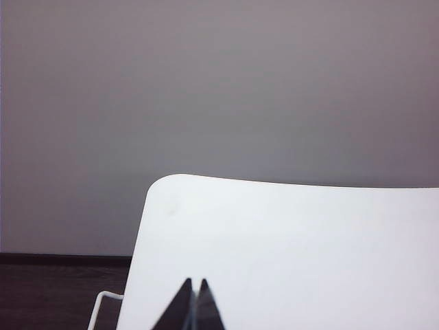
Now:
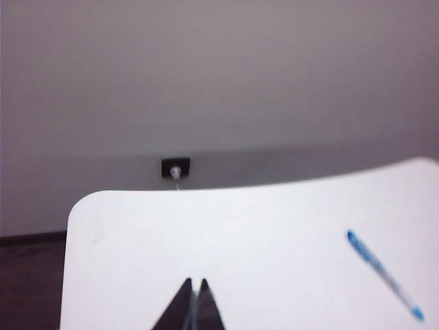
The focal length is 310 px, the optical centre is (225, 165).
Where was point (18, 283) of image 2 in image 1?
[79, 302]
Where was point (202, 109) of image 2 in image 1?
[277, 131]
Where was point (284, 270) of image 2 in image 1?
[382, 266]
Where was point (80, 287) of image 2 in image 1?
[153, 247]
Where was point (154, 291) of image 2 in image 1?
[228, 263]
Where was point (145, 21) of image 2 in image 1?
[232, 40]
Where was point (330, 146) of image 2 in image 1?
[419, 184]
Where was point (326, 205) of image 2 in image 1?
[429, 211]
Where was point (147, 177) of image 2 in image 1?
hidden
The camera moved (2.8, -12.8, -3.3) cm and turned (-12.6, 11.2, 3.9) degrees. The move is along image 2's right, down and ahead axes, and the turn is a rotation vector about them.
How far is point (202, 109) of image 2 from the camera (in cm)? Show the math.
Same point in image 1: (277, 131)
Lens distortion: small
With the camera's turn undone = (277, 131) rotated by (12.6, -11.2, -3.9) degrees = (212, 58)
Shift in y = 58 - 109 = -51 px
Pixels from centre = 58 - 165 = -107 px
Depth = (focal length * move down - pixels from centre * move ahead) / shift = (310 * (-12.8) - (-107) * (-3.3)) / (-51) = (-3968 - 353.1) / (-51) = -4321.1 / (-51) = 84.7 cm
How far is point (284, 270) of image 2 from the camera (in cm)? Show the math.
Same point in image 1: (382, 266)
Lens distortion: small
With the camera's turn undone = (382, 266) rotated by (12.6, -11.2, -3.9) degrees = (311, 182)
Shift in y = 182 - 270 = -88 px
Pixels from centre = 182 - 165 = 17 px
Depth = (focal length * move down - pixels from centre * move ahead) / shift = (310 * (-12.8) - 17 * (-3.3)) / (-88) = (-3968 - (-56.1)) / (-88) = -3911.9 / (-88) = 44.5 cm
